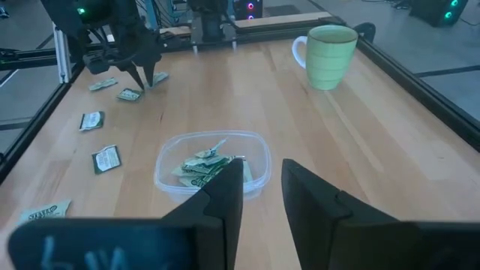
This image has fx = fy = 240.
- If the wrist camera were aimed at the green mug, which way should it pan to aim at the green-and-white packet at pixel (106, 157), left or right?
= left
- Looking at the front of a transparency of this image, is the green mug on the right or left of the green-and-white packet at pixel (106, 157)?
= right
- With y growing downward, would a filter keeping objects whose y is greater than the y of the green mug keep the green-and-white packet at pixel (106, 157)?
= yes
